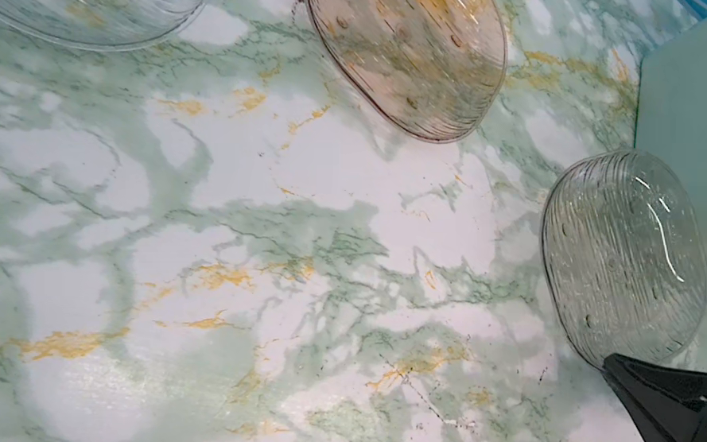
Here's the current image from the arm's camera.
Question: How far are the spot at (704, 429) and the grey plate near (624, 257) from each other?
Answer: The spot at (704, 429) and the grey plate near (624, 257) sit about 8.4in from each other.

Question: How far are the spot at (491, 64) and the spot at (587, 168) from each other?
Answer: The spot at (491, 64) and the spot at (587, 168) sit about 4.8in from each other.

Question: How far are the spot at (332, 355) and the spot at (339, 291) from each other?
Answer: The spot at (332, 355) and the spot at (339, 291) sit about 1.4in from each other.

